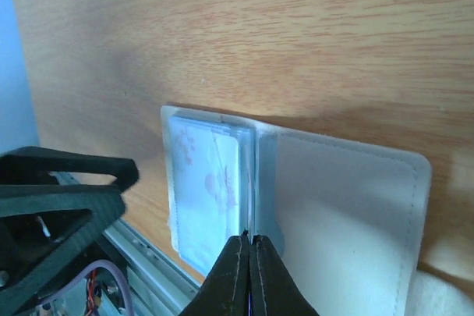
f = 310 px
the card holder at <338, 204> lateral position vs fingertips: Right 3.3 cm.
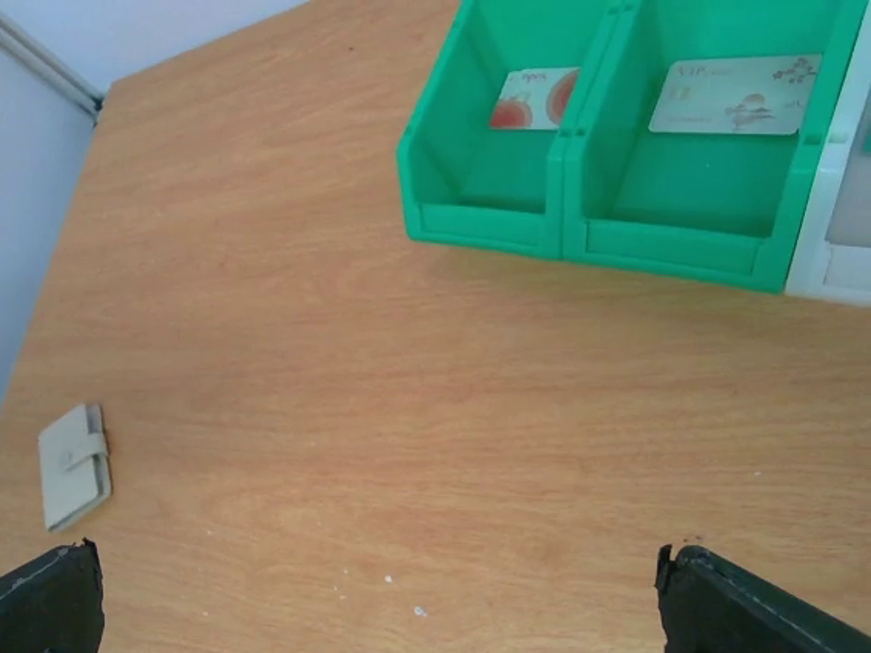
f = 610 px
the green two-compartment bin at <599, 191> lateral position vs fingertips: Right 13.7 cm.
